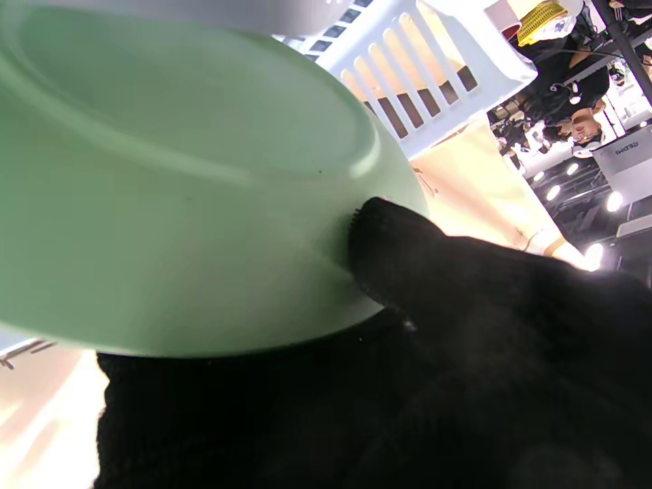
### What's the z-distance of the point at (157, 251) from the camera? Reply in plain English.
The point at (157, 251) lies at roughly 8.2cm from the camera.

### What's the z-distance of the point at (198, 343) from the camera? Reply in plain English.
The point at (198, 343) lies at roughly 8.0cm from the camera.

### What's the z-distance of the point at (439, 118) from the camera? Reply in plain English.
The point at (439, 118) lies at roughly 35.3cm from the camera.

